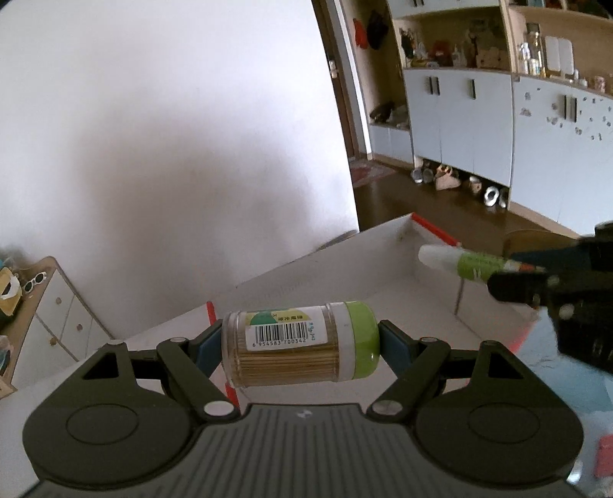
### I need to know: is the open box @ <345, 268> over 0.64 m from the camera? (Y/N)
N.

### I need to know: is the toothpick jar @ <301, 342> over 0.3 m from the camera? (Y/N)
N.

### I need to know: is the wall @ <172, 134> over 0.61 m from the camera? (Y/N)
Y.

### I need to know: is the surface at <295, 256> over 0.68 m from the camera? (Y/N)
Y.

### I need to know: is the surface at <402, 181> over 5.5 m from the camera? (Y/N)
N.

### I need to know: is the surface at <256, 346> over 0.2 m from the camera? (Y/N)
N.

